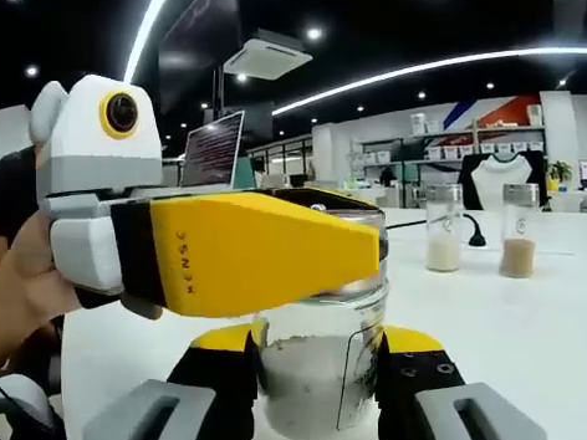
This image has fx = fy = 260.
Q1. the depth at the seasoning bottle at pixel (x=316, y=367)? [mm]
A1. 76 mm

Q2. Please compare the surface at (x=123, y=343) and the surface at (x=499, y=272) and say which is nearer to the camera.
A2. the surface at (x=123, y=343)

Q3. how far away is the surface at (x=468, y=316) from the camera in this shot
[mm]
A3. 199 mm

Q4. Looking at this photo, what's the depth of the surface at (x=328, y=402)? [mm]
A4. 78 mm

